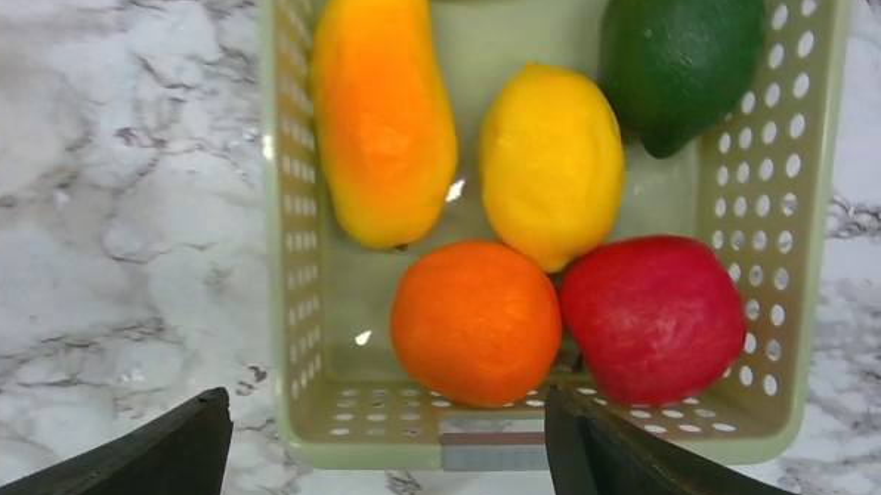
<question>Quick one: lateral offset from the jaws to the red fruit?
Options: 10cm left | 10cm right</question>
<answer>10cm right</answer>
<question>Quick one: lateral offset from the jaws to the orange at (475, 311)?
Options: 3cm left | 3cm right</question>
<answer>3cm right</answer>
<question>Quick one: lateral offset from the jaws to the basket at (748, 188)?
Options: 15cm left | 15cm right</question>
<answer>15cm right</answer>
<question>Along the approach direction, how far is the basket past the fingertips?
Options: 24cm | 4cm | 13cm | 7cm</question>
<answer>13cm</answer>
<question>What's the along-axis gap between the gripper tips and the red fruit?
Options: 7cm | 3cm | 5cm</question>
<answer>7cm</answer>
